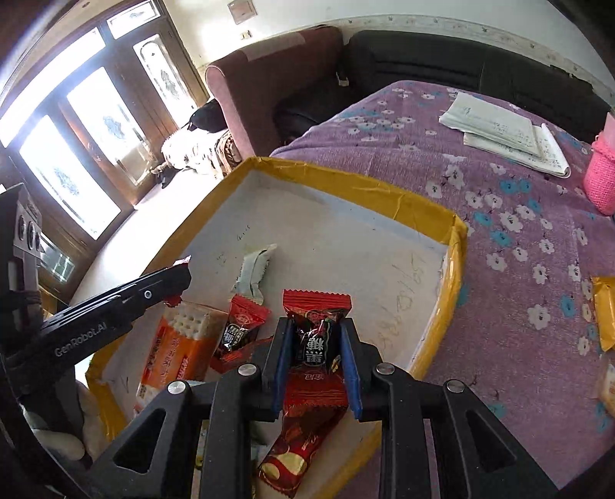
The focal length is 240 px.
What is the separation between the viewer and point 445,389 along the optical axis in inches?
2.54

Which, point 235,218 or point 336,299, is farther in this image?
point 235,218

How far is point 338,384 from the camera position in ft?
0.34

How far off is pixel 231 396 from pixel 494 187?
0.28m

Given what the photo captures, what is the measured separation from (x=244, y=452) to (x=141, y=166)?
3.13 m

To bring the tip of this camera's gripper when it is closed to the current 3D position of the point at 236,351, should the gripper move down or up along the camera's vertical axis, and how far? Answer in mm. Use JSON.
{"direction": "down", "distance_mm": 26}

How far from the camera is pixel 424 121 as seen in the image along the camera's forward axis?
0.29m

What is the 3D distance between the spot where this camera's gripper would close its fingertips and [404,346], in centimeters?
6.4

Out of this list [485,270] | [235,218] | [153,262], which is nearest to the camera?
[485,270]

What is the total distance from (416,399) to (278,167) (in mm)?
225

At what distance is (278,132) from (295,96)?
0.752 ft

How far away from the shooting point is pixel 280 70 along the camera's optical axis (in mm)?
925

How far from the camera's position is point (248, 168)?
0.761ft

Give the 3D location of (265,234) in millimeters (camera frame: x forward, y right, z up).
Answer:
(220, -46, 28)

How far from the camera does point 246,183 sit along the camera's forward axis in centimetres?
23.8

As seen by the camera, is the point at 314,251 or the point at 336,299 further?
the point at 314,251

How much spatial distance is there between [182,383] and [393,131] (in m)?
0.34

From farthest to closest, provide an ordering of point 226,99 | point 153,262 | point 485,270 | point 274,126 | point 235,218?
1. point 274,126
2. point 226,99
3. point 235,218
4. point 153,262
5. point 485,270

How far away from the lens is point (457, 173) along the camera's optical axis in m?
0.20

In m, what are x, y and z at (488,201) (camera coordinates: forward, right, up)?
(0.184, 0.176, 0.063)

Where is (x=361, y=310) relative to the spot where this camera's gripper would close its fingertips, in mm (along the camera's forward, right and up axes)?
(35, 33, 3)

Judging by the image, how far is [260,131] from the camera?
109.8cm

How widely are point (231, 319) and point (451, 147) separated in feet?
1.04

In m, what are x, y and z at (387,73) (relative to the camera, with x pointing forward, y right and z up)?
(0.942, 0.405, 1.049)

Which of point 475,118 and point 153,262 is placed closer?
point 153,262

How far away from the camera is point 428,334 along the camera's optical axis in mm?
119

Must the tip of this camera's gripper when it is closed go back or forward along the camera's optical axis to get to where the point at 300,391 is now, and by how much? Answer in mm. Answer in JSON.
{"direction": "back", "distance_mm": 27}
